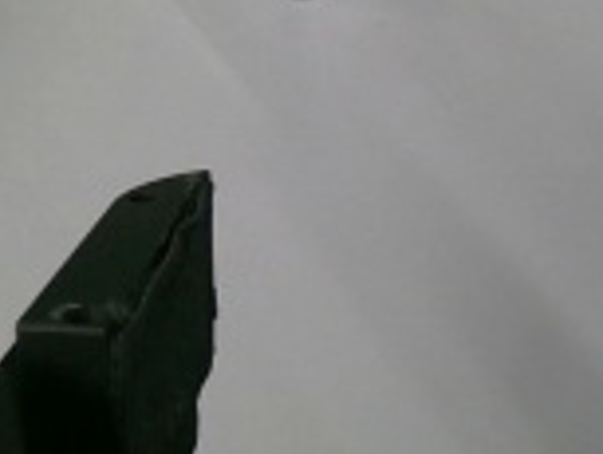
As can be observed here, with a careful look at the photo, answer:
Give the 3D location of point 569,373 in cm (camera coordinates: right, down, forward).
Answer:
(7.1, 3.8, 22.4)

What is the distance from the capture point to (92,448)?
73 mm

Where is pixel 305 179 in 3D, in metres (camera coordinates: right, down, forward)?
(0.002, -0.015, 0.267)

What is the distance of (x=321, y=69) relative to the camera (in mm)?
285

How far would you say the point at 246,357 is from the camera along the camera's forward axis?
246 millimetres

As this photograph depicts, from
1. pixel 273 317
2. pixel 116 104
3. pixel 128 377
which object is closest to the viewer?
pixel 128 377

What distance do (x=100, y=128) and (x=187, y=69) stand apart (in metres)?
0.036

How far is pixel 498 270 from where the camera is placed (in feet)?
0.789

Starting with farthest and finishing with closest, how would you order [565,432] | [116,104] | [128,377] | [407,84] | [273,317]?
[116,104] → [407,84] → [273,317] → [565,432] → [128,377]

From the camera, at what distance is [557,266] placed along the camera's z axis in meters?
0.237

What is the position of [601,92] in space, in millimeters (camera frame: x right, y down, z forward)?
(93, -41, 258)

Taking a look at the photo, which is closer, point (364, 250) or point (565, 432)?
point (565, 432)

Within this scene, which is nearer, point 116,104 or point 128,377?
point 128,377

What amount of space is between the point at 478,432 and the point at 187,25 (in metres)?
0.174

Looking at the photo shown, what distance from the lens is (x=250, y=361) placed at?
246 mm

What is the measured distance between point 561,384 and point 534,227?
0.046 m

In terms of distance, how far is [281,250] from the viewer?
0.258 metres

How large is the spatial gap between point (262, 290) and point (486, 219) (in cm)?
6.9

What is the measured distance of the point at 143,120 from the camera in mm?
291

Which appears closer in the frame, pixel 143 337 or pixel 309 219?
pixel 143 337

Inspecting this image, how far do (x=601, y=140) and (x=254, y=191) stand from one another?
0.351 ft

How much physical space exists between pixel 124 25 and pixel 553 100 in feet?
0.512

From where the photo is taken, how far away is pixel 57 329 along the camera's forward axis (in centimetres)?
7.1
